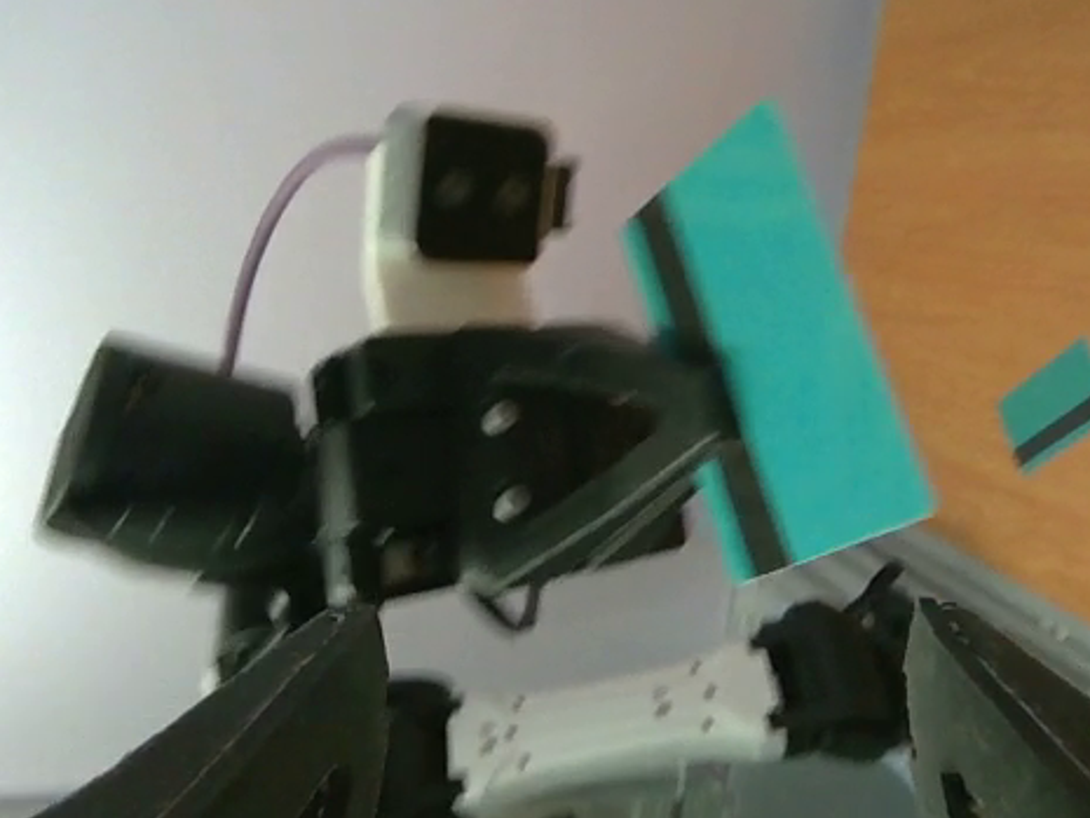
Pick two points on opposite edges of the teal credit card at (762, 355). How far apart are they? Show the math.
Physical size: about 8.3 cm
Edge pixels: (689, 169), (838, 549)
Size in pixels = sqrt((838 - 689)^2 + (549 - 169)^2) = 408 px
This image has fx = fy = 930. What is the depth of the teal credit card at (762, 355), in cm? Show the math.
Depth = focal length * physical size / size in pixels = 930 * 8.3 / 408 = 18.9 cm
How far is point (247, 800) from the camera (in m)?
0.066
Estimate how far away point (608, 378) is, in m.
0.202
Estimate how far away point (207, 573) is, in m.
0.300
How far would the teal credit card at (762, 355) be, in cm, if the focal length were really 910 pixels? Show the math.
Depth = focal length * physical size / size in pixels = 910 * 8.3 / 408 = 18.5 cm
